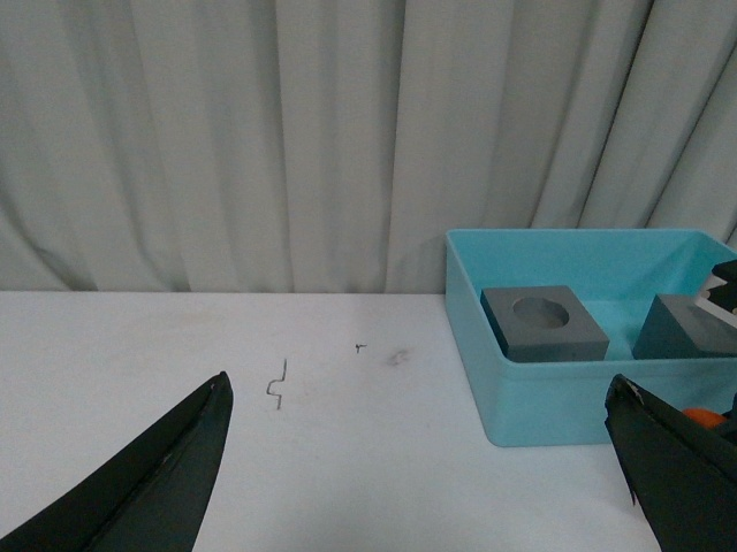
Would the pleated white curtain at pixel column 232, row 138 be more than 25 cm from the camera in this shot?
yes
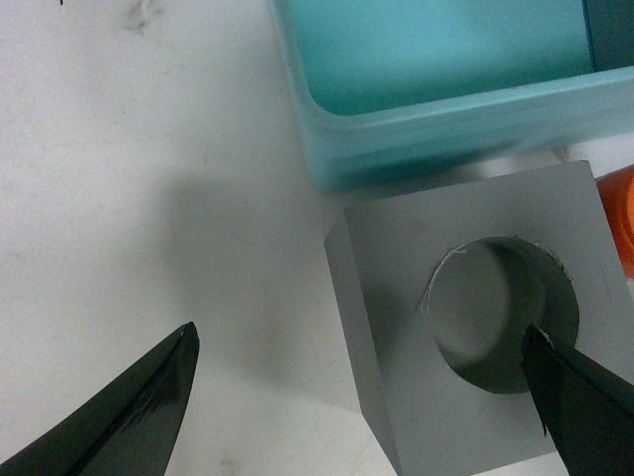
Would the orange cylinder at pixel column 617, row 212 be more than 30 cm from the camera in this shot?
no
